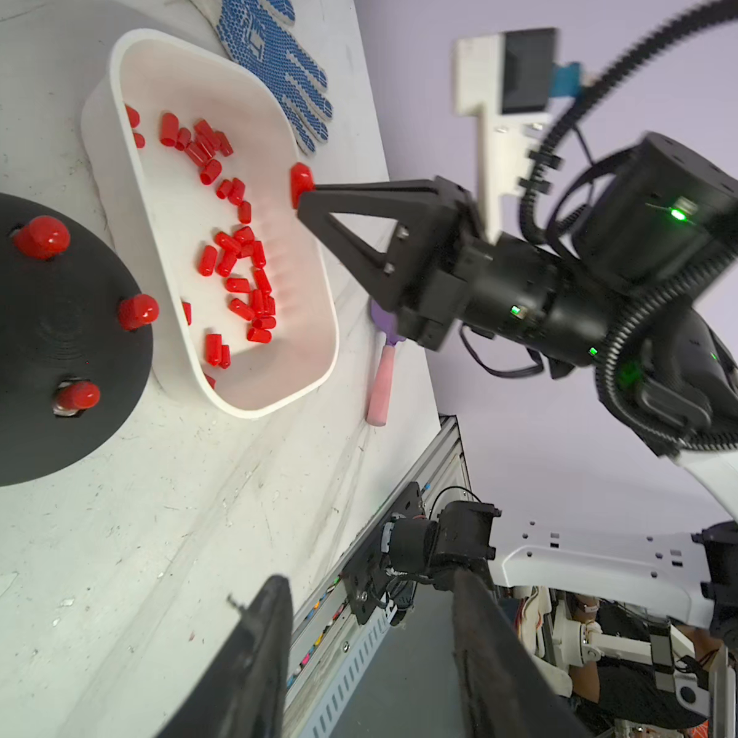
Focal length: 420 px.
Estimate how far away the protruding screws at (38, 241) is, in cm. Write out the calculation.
True size: about 1.8 cm
Opposite edges: (22, 253), (64, 224)
Size in pixels = sqrt((64 - 22)^2 + (253 - 224)^2) = 51 px
Depth = focal length * true size / size in pixels = 420 * 1.8 / 51 = 14.8 cm
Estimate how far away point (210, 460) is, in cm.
34.0
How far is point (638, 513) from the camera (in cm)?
71.7
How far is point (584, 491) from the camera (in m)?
0.748
